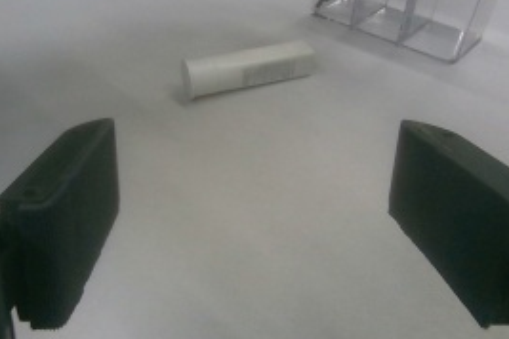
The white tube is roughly 2.3 cm across.
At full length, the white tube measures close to 9.0 cm.
